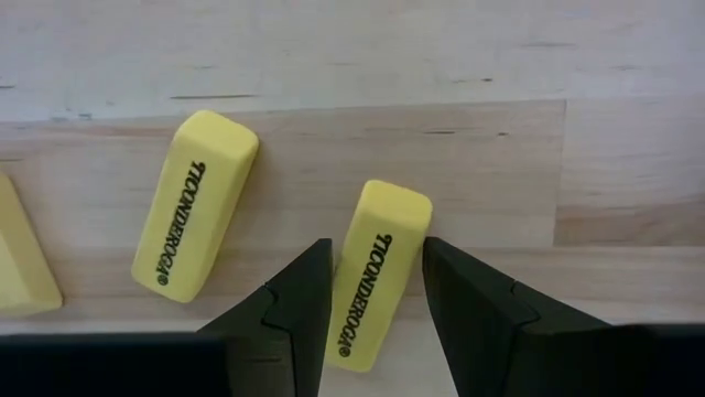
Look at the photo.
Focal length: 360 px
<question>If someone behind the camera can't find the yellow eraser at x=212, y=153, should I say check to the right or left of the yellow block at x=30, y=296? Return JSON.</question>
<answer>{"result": "right"}</answer>
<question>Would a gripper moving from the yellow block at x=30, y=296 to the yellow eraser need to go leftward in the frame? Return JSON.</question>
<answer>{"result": "no"}</answer>
